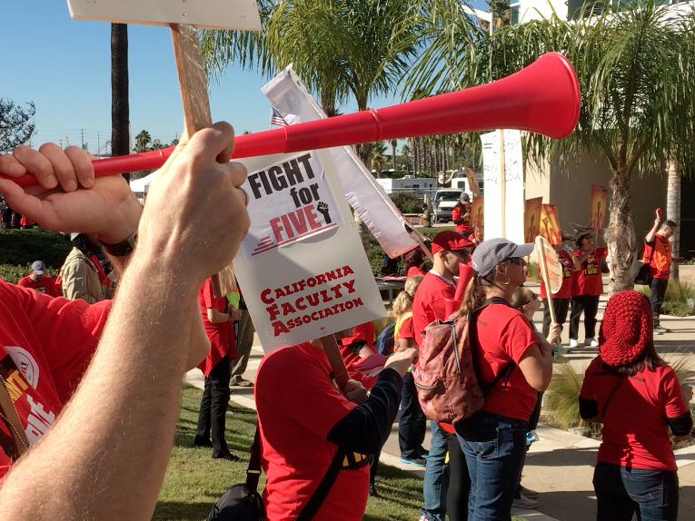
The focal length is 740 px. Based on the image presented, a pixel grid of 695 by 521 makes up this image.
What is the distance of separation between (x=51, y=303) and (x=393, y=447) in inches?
215

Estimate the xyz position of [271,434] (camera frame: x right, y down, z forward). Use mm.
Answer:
(-314, 714, 3030)

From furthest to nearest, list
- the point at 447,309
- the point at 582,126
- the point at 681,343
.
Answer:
the point at 681,343
the point at 582,126
the point at 447,309

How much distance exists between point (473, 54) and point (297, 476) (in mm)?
4935

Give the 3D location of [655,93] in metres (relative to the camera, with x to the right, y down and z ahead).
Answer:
(2.70, -1.46, 6.67)

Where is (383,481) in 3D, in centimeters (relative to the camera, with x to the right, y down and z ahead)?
(29, 176, 593)

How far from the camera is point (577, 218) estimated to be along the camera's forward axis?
2020 centimetres

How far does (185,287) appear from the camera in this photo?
3.26 feet

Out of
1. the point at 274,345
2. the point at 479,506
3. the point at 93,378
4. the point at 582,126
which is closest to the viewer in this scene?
the point at 93,378

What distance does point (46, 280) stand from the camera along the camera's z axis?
8.31m

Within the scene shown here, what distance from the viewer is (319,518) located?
292cm

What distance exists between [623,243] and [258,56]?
512 centimetres

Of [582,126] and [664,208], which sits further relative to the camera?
[664,208]

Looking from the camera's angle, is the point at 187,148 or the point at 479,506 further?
the point at 479,506

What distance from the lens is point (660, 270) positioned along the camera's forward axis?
1210 centimetres

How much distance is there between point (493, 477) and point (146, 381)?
3.47 meters

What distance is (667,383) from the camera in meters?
4.13

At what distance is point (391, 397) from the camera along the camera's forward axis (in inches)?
120

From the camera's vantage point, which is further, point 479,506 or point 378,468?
point 378,468

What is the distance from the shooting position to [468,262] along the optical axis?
6205mm

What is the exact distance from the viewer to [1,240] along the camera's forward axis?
1776 centimetres

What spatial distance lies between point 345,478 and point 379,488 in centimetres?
291

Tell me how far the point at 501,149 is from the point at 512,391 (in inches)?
96.3
